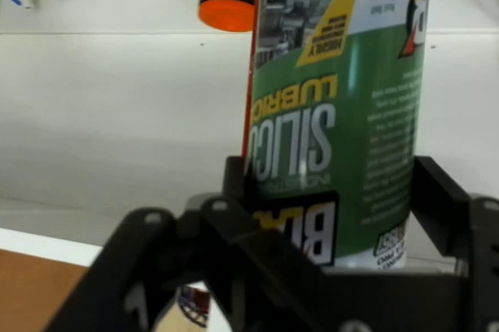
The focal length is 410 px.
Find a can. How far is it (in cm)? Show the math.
Position in the image: (340, 29)
Edge pixels: (252, 86), (418, 101)
Apparent span = sqrt((418 - 252)^2 + (101 - 86)^2) = 167 px
True span: about 5.5 cm
Depth = focal length * true span / apparent span = 410 * 5.5 / 167 = 13.5 cm
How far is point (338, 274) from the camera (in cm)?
9.6
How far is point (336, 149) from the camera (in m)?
0.128
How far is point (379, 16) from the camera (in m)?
0.127
